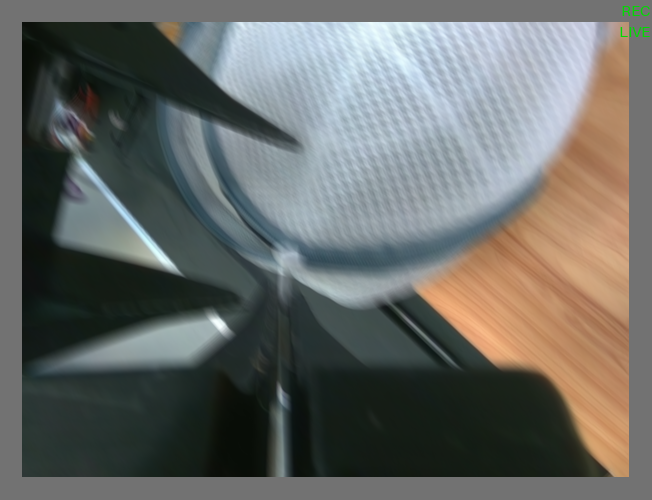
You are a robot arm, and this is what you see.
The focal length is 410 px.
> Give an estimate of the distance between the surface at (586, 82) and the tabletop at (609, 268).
approximately 13.6 cm
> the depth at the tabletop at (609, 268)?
approximately 24.1 cm
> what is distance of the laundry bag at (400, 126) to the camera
approximately 14.6 cm
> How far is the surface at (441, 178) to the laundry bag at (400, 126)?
approximately 2.3 cm
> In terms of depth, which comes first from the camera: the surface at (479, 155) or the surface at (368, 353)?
the surface at (479, 155)
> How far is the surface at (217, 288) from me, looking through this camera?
approximately 16.2 cm
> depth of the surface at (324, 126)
approximately 15.2 cm
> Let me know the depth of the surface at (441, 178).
approximately 14.5 cm
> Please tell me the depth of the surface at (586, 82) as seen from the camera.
approximately 14.5 cm
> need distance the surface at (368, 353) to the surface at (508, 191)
approximately 19.7 cm
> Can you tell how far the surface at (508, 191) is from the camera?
approximately 14.2 cm
